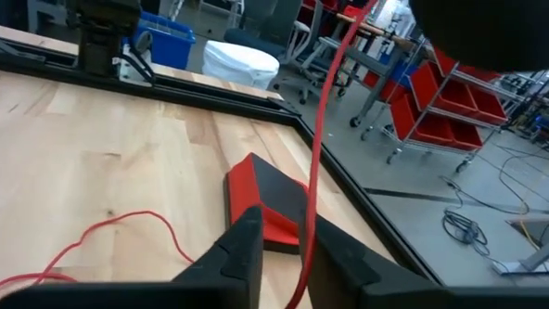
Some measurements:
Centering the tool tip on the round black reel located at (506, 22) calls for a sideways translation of 6.3 cm right.
